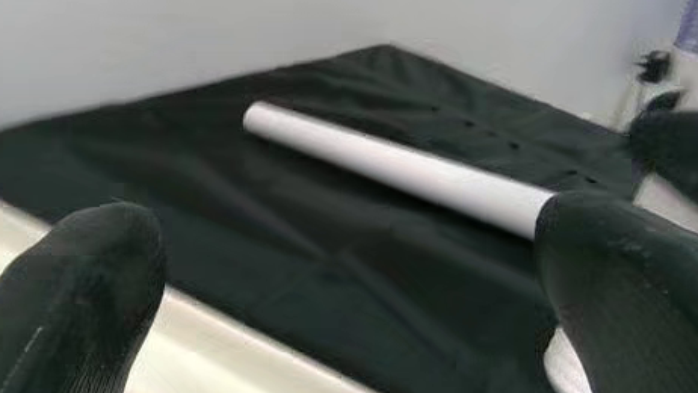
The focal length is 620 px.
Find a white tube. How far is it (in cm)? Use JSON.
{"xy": [509, 204], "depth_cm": 41.2}
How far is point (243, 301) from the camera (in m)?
0.36
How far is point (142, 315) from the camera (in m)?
0.09
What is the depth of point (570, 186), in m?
0.48
